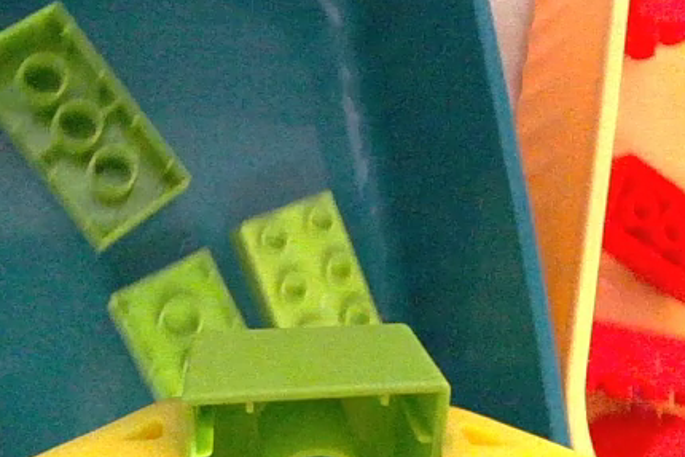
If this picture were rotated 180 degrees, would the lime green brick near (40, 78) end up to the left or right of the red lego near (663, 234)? right
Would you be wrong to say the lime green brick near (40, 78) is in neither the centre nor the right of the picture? no
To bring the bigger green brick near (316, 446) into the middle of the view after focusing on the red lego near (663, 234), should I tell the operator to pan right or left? left
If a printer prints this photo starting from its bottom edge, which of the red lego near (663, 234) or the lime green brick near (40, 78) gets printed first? the red lego
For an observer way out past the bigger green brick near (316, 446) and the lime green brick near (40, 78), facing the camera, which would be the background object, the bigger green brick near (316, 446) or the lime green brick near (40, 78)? the bigger green brick
